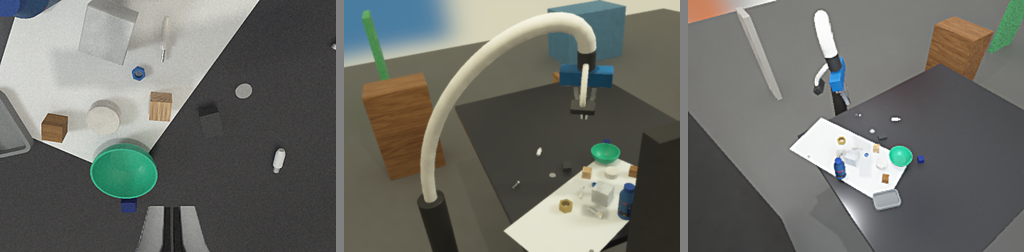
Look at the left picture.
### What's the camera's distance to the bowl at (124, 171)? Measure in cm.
48.2 cm

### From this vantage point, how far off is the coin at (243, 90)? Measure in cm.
40.6 cm

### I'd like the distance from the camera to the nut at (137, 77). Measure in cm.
38.9 cm

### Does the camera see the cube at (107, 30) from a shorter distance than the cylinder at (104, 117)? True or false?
true

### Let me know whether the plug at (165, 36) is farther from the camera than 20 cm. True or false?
true

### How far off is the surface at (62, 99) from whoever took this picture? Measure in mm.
411 mm

